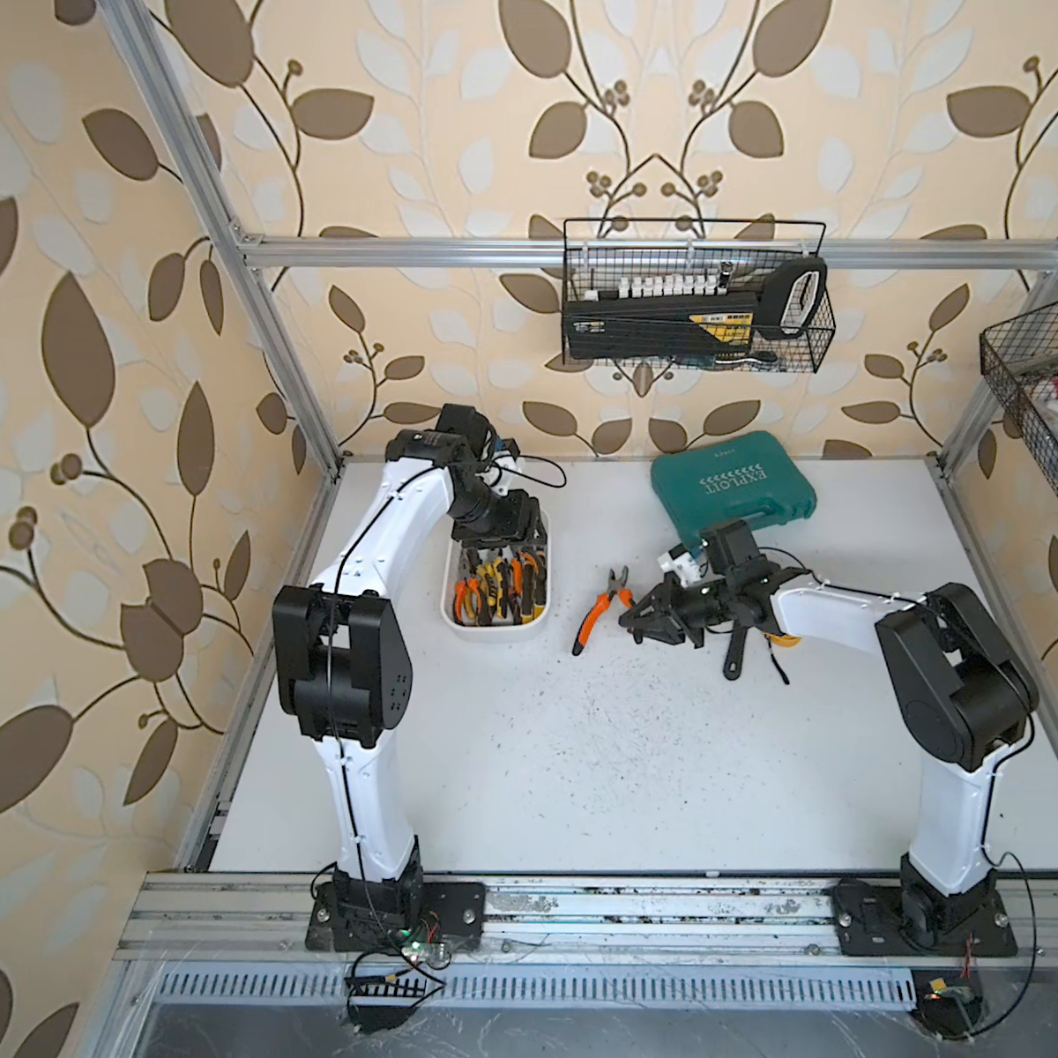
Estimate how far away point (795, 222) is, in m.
0.912
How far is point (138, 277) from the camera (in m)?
0.774
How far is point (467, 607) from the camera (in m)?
1.017
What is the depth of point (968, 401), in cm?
116.2
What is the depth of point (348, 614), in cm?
53.3
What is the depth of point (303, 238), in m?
0.934
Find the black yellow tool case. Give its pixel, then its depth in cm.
(599, 328), 84.7 cm
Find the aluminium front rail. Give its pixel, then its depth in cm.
(169, 919), 76.6 cm
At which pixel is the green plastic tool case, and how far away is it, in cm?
(747, 480), 113.3 cm
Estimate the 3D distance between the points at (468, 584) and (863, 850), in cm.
65.2
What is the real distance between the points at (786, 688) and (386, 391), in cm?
82.5
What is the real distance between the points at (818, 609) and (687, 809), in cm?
35.0
